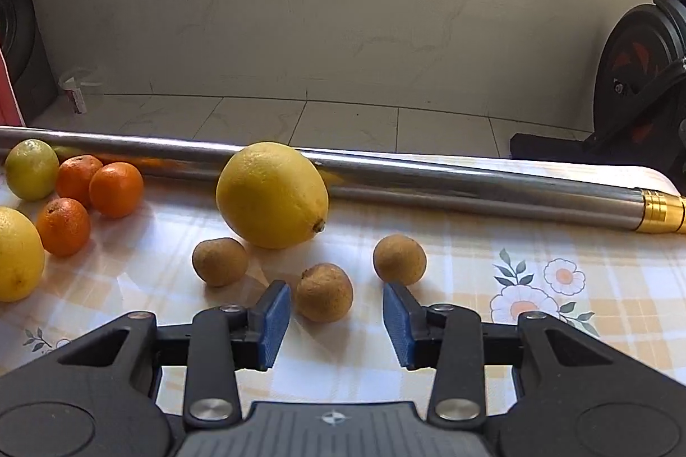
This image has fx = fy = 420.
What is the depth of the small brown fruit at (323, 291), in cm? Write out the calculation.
Physical span ≈ 2.7 cm
Edge pixels: (323, 263), (323, 323)
Span in pixels = 323 − 263 = 60 px
Depth = focal length × physical span ÷ span in pixels = 420 × 2.7 ÷ 60 = 18.9 cm
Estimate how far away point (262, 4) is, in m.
1.090
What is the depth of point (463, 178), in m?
0.236
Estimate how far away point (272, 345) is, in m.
0.095
